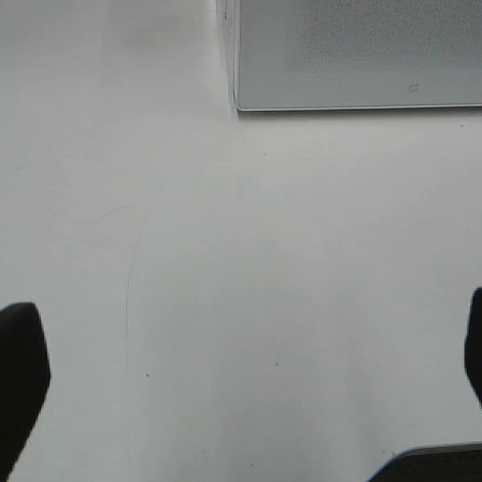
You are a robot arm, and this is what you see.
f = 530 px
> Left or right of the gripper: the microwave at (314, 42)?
right
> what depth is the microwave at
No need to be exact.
~485 mm
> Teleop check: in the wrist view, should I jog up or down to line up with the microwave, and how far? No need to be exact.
45 mm up
